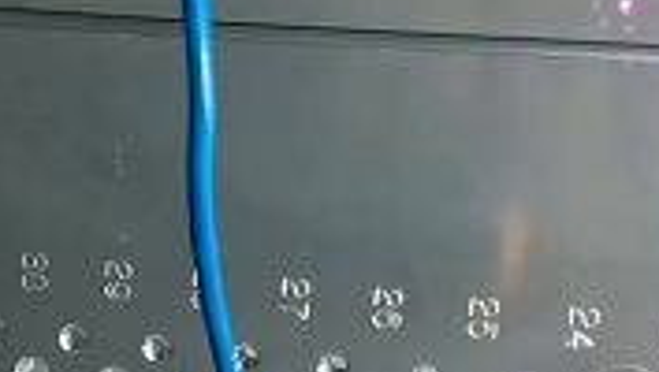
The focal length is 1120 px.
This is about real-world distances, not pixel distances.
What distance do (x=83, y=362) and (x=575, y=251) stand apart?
0.110 m

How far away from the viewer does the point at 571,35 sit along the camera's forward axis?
0.224m

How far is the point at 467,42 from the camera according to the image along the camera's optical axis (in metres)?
0.227

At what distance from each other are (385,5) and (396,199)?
3.9 cm

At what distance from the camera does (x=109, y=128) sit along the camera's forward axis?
0.240 meters

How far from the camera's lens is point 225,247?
24.0 cm

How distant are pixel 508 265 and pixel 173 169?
0.073 meters

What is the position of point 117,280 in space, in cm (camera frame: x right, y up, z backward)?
(-4.7, -2.1, -24.5)

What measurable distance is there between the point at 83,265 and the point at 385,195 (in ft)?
0.226

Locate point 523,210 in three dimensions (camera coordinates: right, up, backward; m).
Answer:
(0.039, -0.005, -0.231)

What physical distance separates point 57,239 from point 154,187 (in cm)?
2.6

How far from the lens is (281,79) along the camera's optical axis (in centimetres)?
23.3

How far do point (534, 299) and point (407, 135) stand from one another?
4.3 cm

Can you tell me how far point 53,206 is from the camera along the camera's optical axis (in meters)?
0.244

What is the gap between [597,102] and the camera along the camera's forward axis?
8.88 inches

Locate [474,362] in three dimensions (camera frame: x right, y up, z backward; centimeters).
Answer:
(3.1, -3.7, -23.7)

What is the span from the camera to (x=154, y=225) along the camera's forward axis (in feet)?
0.793

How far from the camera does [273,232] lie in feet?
0.781
